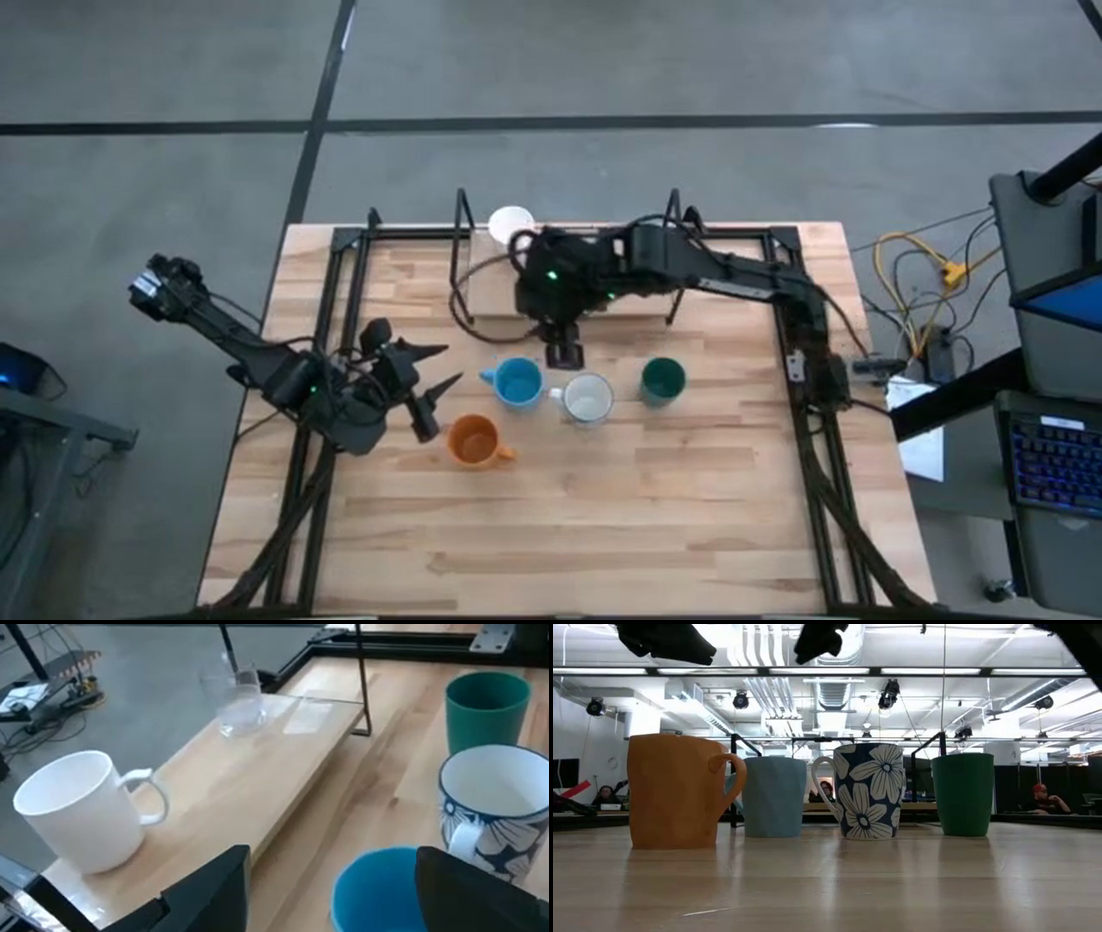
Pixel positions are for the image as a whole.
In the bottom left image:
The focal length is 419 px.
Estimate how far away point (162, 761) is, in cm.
219.7
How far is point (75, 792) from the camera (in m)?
0.38
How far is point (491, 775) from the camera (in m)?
0.34
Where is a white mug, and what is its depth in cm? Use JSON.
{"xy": [86, 807], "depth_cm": 34.3}
